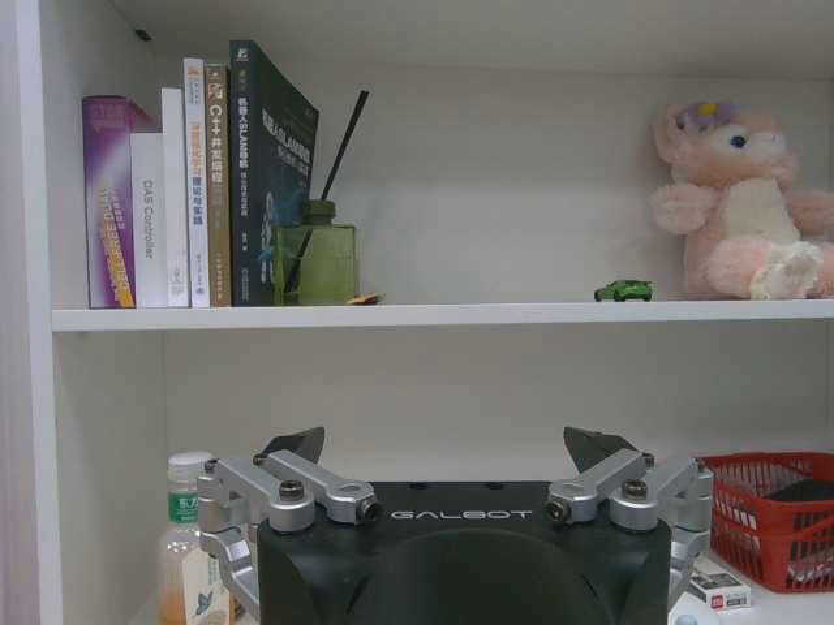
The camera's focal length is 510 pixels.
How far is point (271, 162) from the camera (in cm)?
54.7
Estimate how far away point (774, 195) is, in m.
0.628
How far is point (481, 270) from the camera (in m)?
0.711
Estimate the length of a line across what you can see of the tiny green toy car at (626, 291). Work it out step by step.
Actual size: about 7.1 cm
Endpoints: (594, 291), (653, 291)
Size in the image = 653 - 594 = 59 px
